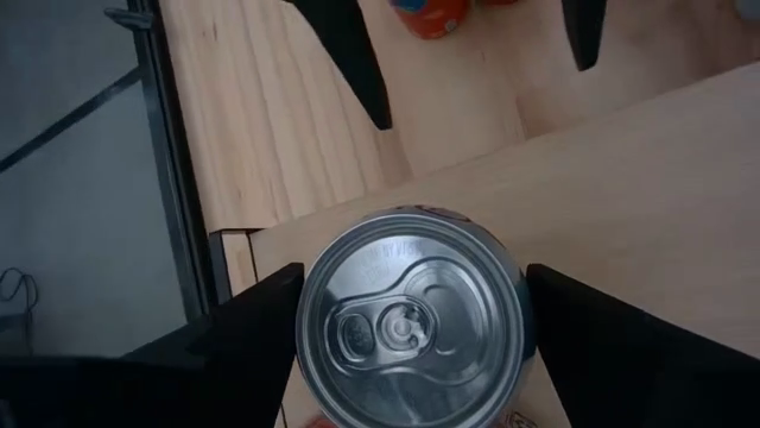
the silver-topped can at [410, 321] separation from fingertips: 1.1 inches
